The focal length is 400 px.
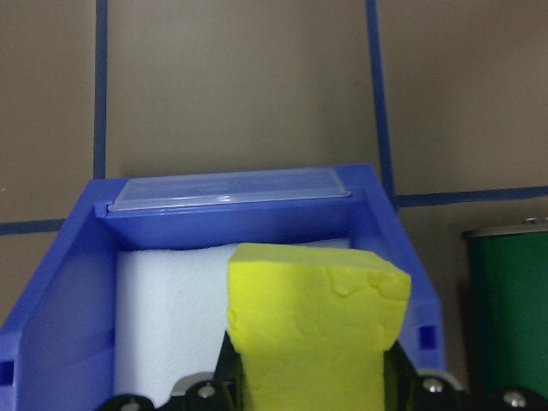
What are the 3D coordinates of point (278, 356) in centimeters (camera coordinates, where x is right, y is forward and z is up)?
(0.2, 12.8, -4.8)

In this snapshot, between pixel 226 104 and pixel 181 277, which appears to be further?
pixel 226 104

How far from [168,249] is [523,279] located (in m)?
0.24

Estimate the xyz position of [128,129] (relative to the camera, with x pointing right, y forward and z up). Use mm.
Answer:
(-120, 330, 62)

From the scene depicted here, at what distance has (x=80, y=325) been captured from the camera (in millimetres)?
238

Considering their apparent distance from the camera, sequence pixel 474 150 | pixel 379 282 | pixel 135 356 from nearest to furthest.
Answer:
pixel 379 282 → pixel 135 356 → pixel 474 150

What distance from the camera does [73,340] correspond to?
0.23 meters

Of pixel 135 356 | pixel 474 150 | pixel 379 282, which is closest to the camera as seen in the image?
pixel 379 282

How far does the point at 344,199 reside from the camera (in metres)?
0.26

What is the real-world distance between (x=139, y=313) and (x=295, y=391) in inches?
7.14

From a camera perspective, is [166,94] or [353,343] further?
[166,94]

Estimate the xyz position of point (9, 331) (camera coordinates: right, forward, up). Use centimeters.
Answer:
(-11.7, 17.7, -5.6)

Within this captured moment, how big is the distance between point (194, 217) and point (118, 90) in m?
0.15

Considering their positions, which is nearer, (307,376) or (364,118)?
(307,376)

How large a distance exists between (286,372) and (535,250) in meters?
0.21

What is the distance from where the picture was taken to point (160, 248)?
0.29 m

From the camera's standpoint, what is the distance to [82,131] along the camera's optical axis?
12.93 inches

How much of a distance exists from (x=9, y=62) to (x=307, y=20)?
0.25 meters

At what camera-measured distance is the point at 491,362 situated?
25.0 centimetres

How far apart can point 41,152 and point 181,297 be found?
0.17 metres

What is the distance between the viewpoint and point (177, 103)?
0.33 metres

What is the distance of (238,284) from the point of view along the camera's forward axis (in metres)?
0.13

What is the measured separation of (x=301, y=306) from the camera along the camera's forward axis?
127 millimetres
